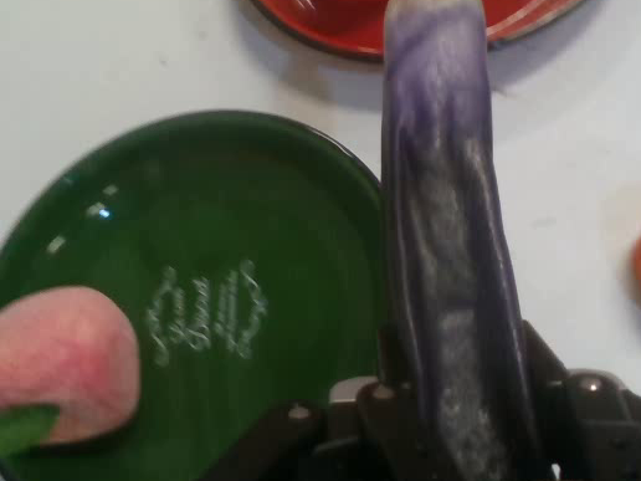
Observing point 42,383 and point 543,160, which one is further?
point 543,160

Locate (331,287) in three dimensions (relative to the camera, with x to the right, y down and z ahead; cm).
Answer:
(0.5, 2.4, 38.3)

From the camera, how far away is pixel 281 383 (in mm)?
369

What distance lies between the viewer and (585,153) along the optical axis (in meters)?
0.394

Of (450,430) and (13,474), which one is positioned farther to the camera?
(13,474)

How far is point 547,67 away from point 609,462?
34.9 centimetres

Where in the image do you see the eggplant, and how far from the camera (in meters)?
[447, 252], 0.175 meters

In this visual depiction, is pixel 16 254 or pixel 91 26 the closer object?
pixel 16 254

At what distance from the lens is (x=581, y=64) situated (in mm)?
416

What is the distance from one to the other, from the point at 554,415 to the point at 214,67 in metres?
0.368

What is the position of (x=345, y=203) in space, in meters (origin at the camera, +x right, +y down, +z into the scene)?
(0.013, -0.019, 0.388)

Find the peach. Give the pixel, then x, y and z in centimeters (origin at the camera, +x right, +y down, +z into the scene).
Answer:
(51,364), at (-11.6, 5.4, 32.6)

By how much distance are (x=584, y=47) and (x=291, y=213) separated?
0.615ft

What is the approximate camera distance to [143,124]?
457 millimetres

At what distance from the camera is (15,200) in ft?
1.479

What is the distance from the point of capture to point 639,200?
37.8 centimetres

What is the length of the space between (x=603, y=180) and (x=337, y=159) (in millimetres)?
136

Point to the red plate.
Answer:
(543, 4)

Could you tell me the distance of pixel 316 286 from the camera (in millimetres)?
386

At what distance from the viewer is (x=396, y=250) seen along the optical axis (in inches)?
7.05
